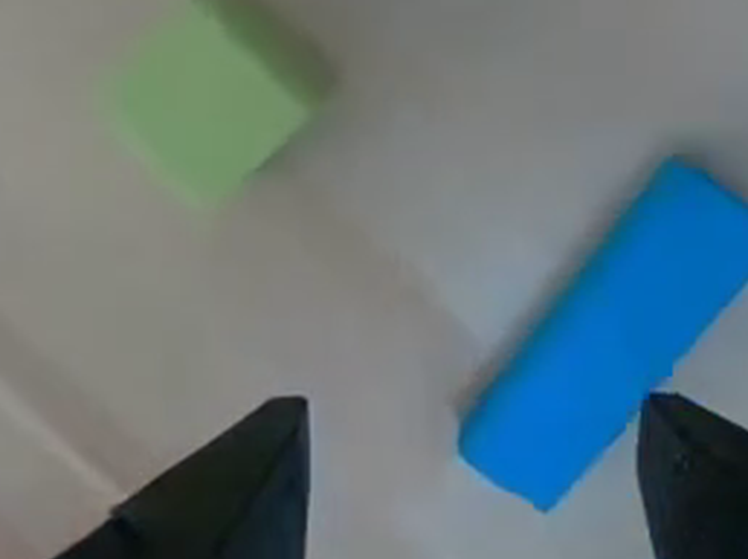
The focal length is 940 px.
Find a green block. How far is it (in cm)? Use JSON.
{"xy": [215, 85], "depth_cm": 16.3}
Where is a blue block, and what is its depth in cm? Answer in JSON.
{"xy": [688, 244], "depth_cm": 18.5}
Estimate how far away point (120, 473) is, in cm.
22.2
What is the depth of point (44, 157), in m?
0.201
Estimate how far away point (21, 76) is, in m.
0.196
